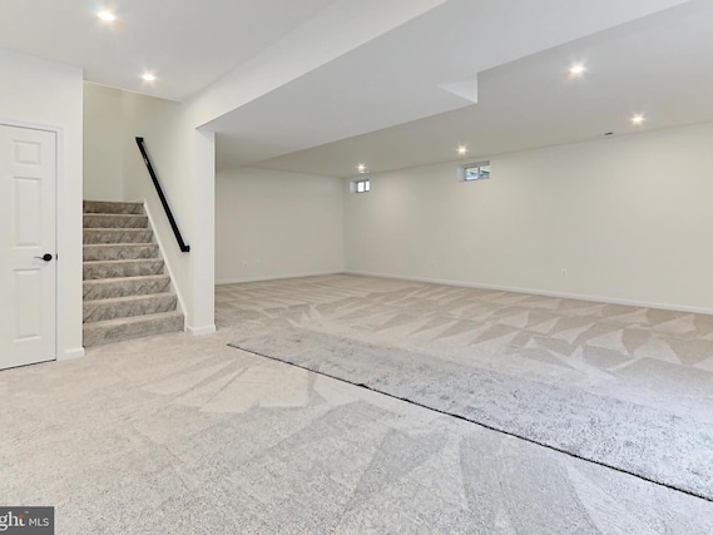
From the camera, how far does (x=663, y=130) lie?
225 inches

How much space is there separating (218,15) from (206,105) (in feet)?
5.08

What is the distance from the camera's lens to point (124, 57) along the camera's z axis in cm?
346

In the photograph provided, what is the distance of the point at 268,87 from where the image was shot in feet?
11.0

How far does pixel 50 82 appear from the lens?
141 inches

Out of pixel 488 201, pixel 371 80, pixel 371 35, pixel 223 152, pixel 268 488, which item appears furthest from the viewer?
pixel 488 201

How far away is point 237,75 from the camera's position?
3.72 metres

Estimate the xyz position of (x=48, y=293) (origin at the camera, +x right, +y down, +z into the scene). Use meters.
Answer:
(-2.71, 0.23, 3.61)

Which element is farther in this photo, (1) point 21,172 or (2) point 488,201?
(2) point 488,201

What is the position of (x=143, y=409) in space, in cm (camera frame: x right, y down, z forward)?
(-138, 92, 265)

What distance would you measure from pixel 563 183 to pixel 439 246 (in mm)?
2782

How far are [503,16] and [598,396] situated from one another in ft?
8.30

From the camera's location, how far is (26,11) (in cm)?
282

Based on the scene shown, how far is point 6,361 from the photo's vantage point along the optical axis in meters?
3.43

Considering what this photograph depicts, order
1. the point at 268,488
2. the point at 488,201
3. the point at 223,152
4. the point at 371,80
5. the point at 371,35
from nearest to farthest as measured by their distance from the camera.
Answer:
the point at 268,488 → the point at 371,35 → the point at 371,80 → the point at 223,152 → the point at 488,201

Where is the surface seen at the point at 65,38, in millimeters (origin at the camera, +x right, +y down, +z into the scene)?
(-2249, -1777, 3174)

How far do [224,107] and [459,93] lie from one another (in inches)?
87.4

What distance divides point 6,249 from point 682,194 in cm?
794

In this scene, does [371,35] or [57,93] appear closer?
[371,35]

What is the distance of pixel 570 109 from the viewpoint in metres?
4.77

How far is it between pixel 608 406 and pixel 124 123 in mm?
7251

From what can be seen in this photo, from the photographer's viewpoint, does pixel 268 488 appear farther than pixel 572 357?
No

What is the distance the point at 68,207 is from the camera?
367 cm
